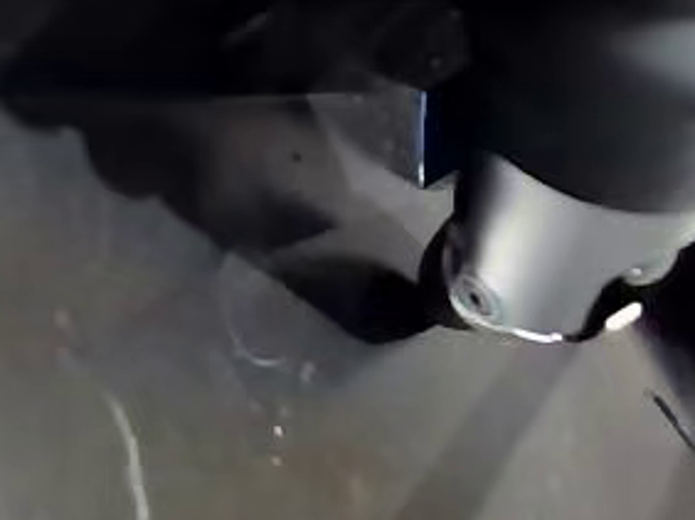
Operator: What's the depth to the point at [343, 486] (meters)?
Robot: Approx. 0.105 meters.
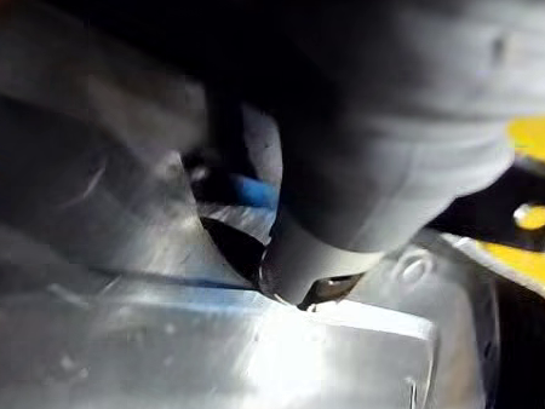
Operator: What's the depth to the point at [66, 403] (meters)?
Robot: Approx. 0.105 meters.
